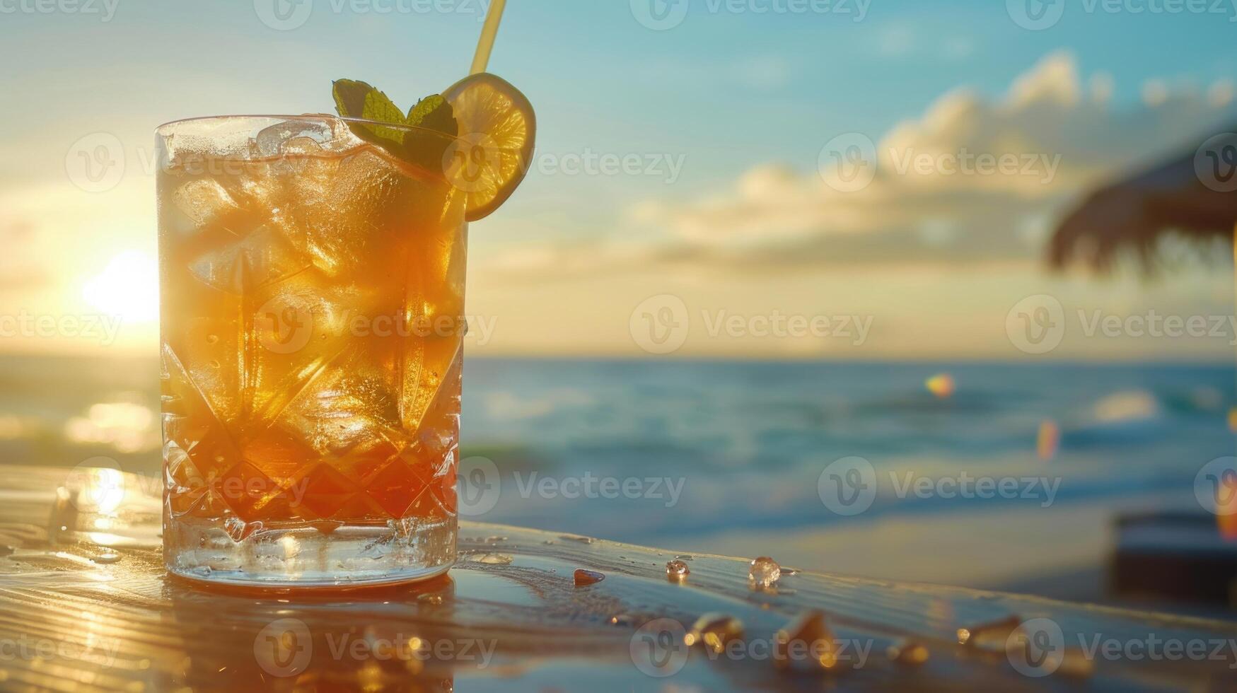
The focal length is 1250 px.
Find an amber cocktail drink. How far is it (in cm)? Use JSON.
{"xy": [310, 354], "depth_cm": 31.7}
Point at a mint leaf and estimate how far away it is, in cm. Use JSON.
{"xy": [391, 114], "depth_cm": 33.7}
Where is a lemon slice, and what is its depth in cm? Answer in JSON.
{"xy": [489, 141], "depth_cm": 35.7}
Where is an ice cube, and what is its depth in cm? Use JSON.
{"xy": [369, 214], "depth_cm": 32.1}
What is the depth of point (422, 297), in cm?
33.2
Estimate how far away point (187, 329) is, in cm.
32.7
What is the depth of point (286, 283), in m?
0.32
